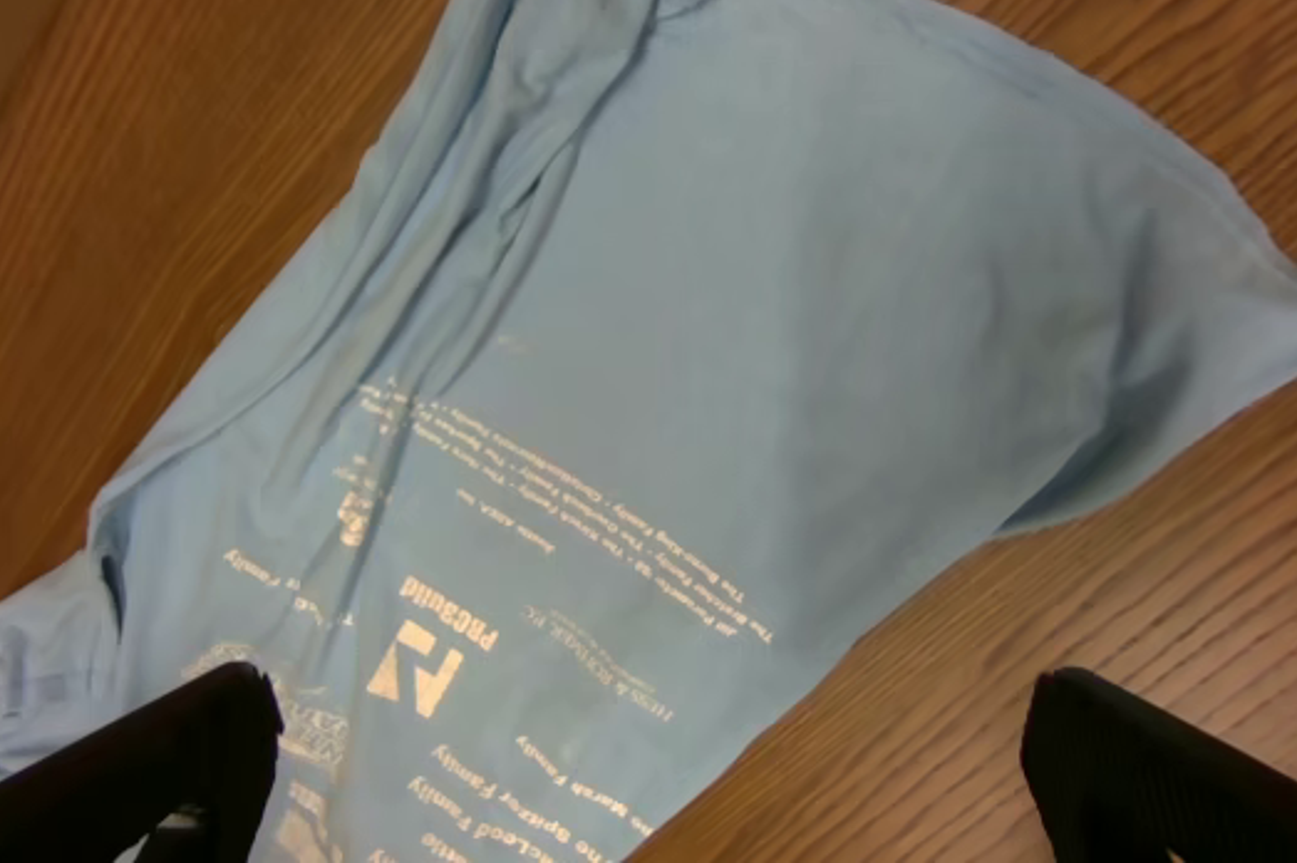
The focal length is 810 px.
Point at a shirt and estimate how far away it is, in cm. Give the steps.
Location: (730, 343)
Endpoints: (375, 145), (778, 717)
Apparent size = √((778 - 375)² + (717 - 145)²) = 700 px
Real size ≈ 32.3 cm
Depth = focal length · real size / apparent size = 810 · 32.3 / 700 = 37.4 cm
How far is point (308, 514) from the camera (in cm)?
41.8
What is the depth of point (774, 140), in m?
0.329
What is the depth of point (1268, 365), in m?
0.297
